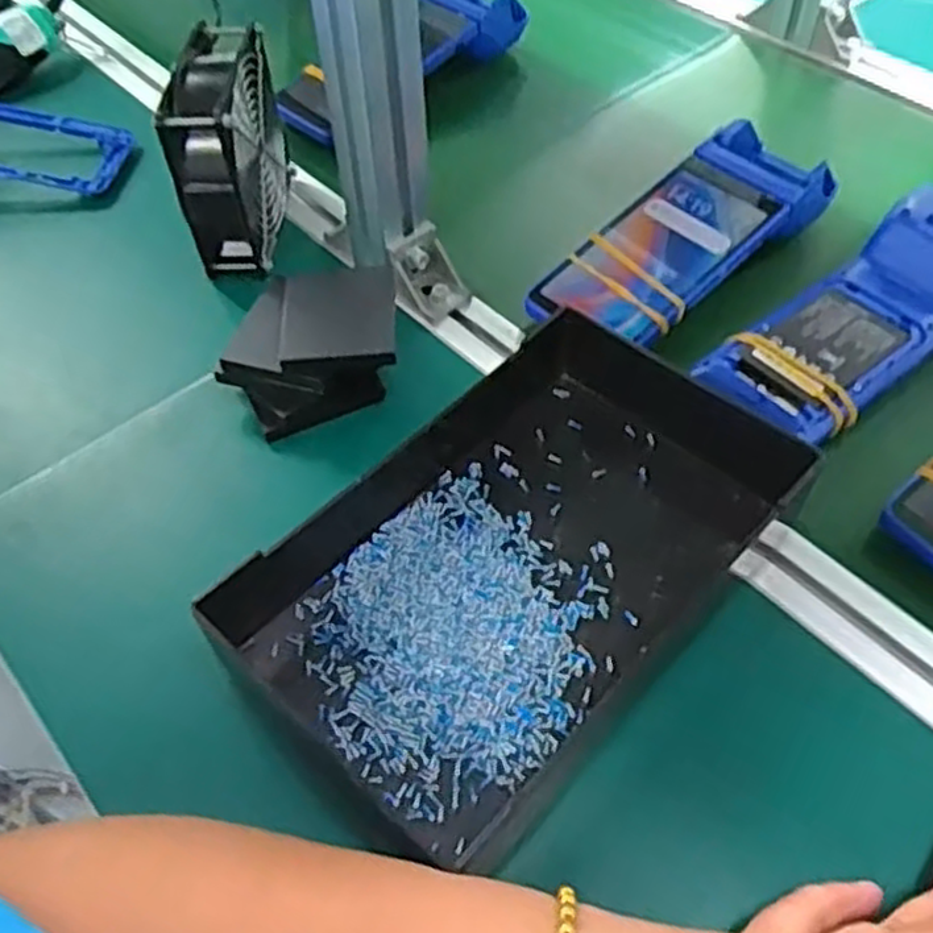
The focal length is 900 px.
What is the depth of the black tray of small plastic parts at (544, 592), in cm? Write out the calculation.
Opposite edges: (372, 821), (768, 425)
Actual span ≈ 27.1 cm
Span in pixels = √((768 − 372)² + (821 − 425)²) = 560 px
Distance = focal length × actual span ÷ span in pixels = 900 × 27.1 ÷ 560 = 43.6 cm
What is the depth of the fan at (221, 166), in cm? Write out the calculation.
Opposite edges: (202, 21), (259, 276)
Actual span ≈ 17.1 cm
Span in pixels = √((259 − 202)² + (276 − 21)²) = 261 px
Distance = focal length × actual span ÷ span in pixels = 900 × 17.1 ÷ 261 = 59.0 cm
